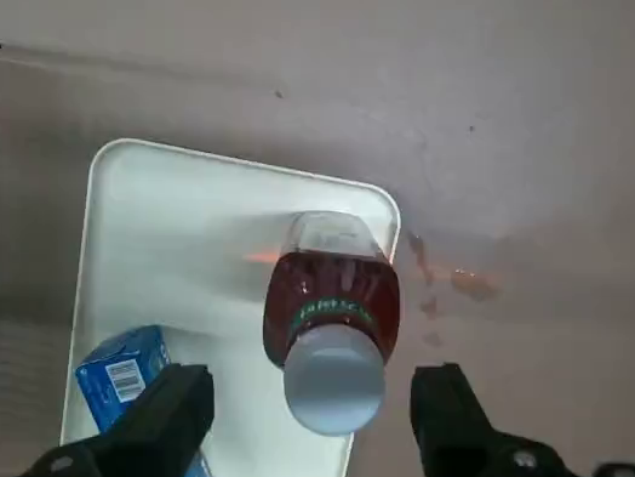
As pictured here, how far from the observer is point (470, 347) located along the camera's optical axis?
1.450 ft

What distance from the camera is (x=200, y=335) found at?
17.22 inches

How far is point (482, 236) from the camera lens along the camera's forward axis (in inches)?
16.60

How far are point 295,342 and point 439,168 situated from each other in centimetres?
26.5

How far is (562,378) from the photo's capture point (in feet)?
1.47

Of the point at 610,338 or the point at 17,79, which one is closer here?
the point at 17,79

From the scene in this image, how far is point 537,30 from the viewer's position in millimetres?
388

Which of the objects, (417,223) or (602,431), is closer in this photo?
(417,223)

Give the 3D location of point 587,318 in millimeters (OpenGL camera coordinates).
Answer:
(260, -77, -437)

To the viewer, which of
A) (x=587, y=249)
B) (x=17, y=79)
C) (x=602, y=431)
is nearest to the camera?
(x=17, y=79)

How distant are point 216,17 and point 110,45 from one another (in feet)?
0.30

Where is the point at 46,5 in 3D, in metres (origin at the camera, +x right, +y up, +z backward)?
(-0.220, 0.189, -0.386)

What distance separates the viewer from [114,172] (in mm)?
410

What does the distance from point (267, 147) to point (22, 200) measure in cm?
21.6

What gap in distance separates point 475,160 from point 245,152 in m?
0.20

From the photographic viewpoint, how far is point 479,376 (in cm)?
44.8

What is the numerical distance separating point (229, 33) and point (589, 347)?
44.0 cm

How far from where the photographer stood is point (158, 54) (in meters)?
0.39

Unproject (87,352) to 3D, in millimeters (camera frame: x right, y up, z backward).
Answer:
(-209, -104, -440)

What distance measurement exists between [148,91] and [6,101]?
0.385 feet

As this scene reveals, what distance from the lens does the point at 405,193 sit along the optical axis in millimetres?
415

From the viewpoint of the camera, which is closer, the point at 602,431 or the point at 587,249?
the point at 587,249

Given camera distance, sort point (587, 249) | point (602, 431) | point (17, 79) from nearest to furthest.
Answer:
point (17, 79) < point (587, 249) < point (602, 431)
